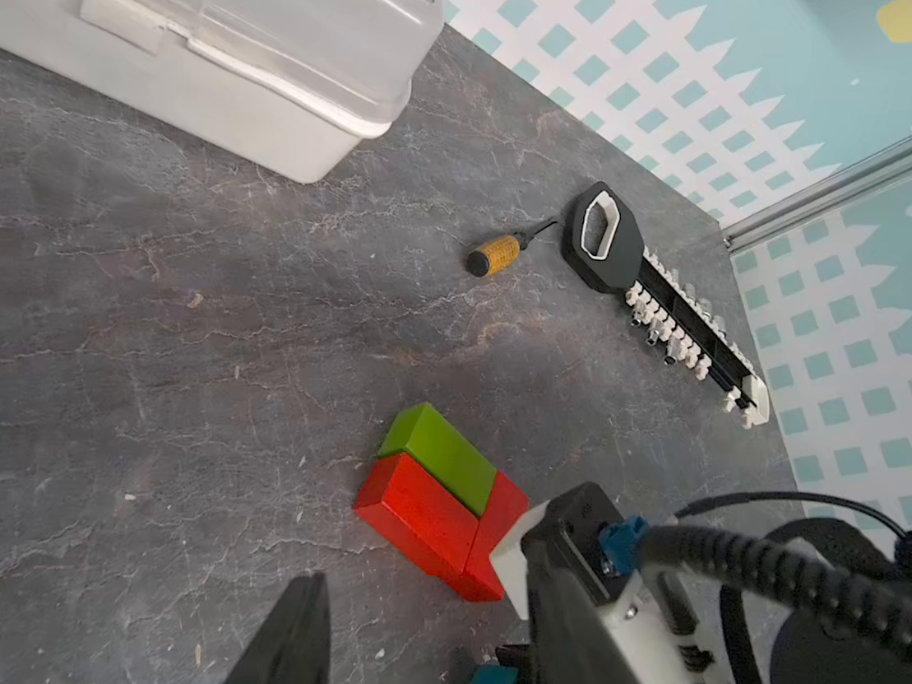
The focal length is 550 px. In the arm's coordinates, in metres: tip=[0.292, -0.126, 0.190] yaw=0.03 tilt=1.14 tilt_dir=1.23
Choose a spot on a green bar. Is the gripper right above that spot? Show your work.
Green bar: at (423, 435)
Going straight down, the gripper lands at: (145, 638)
Gap right in the picture ≈ 0.113 m
Gap up in the picture ≈ 0.090 m
Picture right, in the arm's axes = (cos(yaw), sin(yaw)) = (cos(0.03), sin(0.03)) = (1.000, 0.030)
Picture up, in the arm's axes = (-sin(yaw), cos(yaw)) = (-0.030, 1.000)
Move = gap right × picture right + gap up × picture up = 0.113 × (1.000, 0.030) + 0.090 × (-0.030, 1.000) = (0.110, 0.093) m
Target = tip + move = (0.292, -0.126) + (0.110, 0.093) = (0.402, -0.033) m
Length of the move = √(0.110² + 0.093²) = 0.144 m
Lined up (within 0.02 m)? 0.144 ≥ 0.02, so no
